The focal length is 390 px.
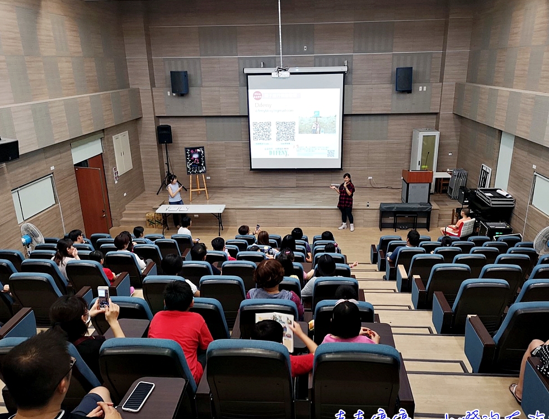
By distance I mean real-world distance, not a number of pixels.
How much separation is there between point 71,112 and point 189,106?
4.04 m

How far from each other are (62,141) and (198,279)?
18.3 ft

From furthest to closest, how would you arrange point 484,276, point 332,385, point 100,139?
point 100,139
point 484,276
point 332,385

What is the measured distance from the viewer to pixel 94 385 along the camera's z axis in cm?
243

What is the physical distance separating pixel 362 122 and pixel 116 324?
1044 centimetres

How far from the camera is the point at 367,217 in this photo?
10.7m

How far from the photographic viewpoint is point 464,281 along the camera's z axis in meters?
3.82

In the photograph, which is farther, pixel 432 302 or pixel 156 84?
pixel 156 84

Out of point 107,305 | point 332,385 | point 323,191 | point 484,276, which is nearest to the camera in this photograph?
point 332,385

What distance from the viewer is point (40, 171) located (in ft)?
26.4

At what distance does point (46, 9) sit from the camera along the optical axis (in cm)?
820

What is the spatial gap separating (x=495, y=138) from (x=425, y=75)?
305 cm

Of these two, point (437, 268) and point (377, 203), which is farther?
point (377, 203)

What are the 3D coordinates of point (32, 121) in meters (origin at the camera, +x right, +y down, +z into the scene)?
(-4.60, -1.67, 7.51)

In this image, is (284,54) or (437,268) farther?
(284,54)

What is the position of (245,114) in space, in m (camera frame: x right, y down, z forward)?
(-0.87, -2.91, 11.99)

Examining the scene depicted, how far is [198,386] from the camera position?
8.30ft

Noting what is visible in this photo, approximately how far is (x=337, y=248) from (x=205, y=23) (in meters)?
8.07

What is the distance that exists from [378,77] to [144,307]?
10250 mm

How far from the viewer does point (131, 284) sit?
18.9ft

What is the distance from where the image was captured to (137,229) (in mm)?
7392

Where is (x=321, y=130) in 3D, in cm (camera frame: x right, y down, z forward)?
(143, -241, 1184)

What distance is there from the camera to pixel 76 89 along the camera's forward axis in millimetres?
9154
